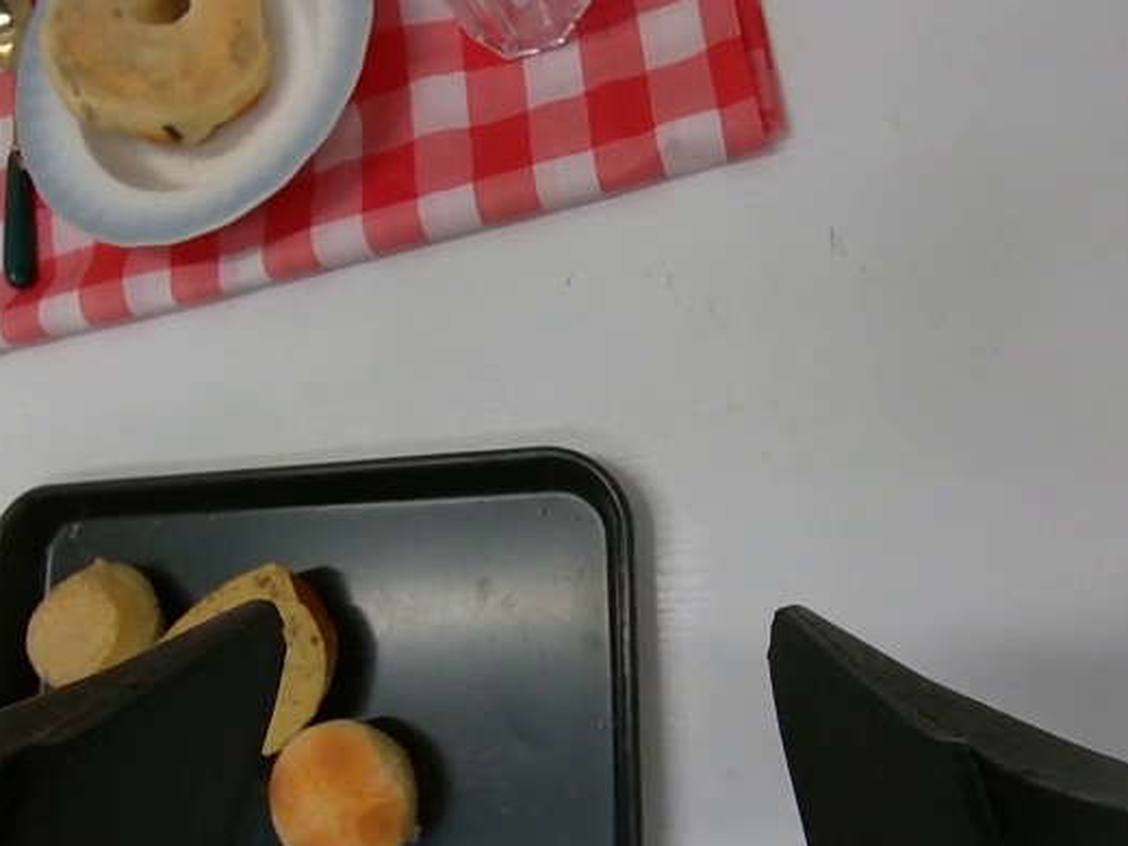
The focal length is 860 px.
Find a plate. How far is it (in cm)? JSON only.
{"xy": [129, 189], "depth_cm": 42.7}
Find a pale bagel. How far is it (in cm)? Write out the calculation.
Location: (161, 70)
Opposite edges: (48, 72), (267, 72)
Size in pixels = 267 - 48 = 219 px
Real size: about 10.4 cm
Distance from the camera = focal length * real size / size in pixels = 860 * 10.4 / 219 = 40.8 cm
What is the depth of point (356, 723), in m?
0.373
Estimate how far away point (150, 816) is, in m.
0.104
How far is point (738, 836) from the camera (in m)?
0.344
